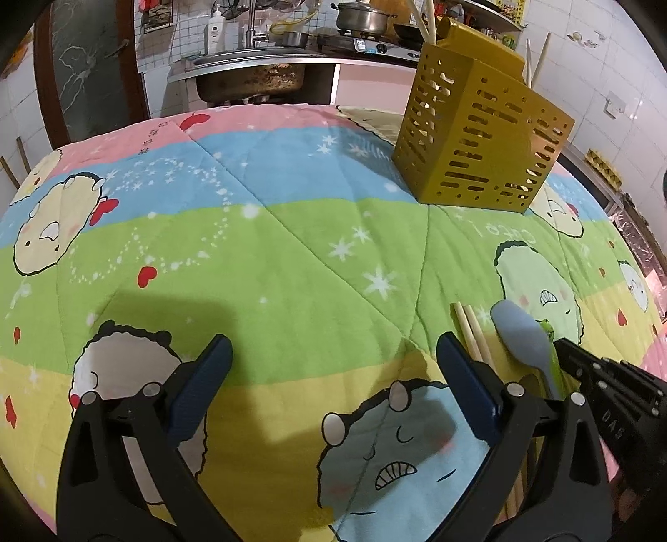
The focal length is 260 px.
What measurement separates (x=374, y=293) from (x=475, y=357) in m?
0.069

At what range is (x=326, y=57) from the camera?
0.721 metres

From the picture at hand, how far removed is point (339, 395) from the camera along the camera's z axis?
4.18 inches

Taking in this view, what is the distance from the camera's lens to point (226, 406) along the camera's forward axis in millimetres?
95

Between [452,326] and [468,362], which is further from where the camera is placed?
[452,326]

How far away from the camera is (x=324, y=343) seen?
12.1 cm

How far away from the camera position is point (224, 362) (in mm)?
100

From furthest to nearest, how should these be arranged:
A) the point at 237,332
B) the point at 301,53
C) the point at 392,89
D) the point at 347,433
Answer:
the point at 392,89 → the point at 301,53 → the point at 237,332 → the point at 347,433

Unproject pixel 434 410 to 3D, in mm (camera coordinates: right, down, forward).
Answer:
(49, 70, 104)

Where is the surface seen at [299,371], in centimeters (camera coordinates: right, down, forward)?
(-1.6, 4.9, 11.1)

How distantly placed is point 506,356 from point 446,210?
0.418 ft

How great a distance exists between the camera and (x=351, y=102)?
97.6 centimetres

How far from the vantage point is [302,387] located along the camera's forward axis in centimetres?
10.7

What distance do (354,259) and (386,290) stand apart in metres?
0.026

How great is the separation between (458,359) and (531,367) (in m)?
0.080

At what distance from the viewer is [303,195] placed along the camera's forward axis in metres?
0.181

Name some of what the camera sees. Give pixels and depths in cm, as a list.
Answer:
- yellow slotted utensil holder (480, 138): 15.5 cm
- pale blue spoon (517, 334): 12.5 cm
- quilt (292, 259): 14.8 cm
- sink counter (257, 59): 61.9 cm

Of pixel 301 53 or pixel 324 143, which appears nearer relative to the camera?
pixel 324 143
